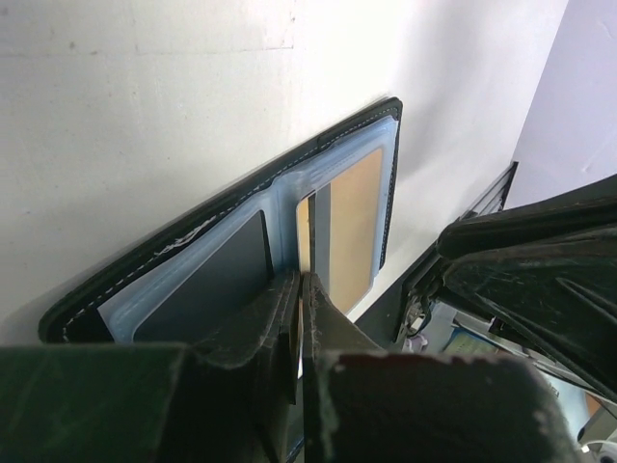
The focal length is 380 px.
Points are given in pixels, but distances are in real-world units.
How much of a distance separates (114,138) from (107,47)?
0.017 metres

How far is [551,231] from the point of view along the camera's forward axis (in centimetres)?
14.5

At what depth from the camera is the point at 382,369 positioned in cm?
3.2

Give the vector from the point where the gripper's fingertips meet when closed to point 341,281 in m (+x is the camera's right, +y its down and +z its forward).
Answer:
(0.018, 0.006, 0.030)

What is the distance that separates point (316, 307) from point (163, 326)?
0.041 m

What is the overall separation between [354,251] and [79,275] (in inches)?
4.70

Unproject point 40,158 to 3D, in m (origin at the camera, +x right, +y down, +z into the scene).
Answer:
(-0.050, -0.014, 0.069)

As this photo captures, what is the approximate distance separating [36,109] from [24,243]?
2.6cm

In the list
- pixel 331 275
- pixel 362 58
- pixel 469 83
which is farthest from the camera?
pixel 469 83

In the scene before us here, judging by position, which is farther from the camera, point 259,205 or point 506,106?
point 506,106

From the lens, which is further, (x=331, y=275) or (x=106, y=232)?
(x=331, y=275)

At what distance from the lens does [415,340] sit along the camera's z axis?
43.4 centimetres

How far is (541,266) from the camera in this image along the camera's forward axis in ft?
0.423

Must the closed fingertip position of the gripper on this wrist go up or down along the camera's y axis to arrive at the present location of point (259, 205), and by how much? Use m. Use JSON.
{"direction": "up", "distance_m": 0.025}

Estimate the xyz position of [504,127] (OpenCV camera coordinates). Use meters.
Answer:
(0.212, -0.119, 0.414)

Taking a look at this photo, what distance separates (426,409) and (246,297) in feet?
0.335

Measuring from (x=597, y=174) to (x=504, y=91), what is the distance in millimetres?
304

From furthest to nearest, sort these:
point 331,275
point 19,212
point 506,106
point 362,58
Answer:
1. point 506,106
2. point 331,275
3. point 362,58
4. point 19,212

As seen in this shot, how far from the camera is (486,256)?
13.5 centimetres

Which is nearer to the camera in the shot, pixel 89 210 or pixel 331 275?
pixel 89 210

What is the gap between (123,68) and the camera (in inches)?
2.94

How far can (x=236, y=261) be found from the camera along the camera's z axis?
116 millimetres

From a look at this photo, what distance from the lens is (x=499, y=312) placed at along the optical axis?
0.470 ft

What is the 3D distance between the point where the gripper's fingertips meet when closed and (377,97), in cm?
8.2

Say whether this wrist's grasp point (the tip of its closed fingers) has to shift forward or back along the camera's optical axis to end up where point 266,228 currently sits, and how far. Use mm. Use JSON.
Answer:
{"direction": "back", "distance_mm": 26}

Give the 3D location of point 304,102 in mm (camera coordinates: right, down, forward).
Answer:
(-3, -43, 123)

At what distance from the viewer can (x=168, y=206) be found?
96 mm
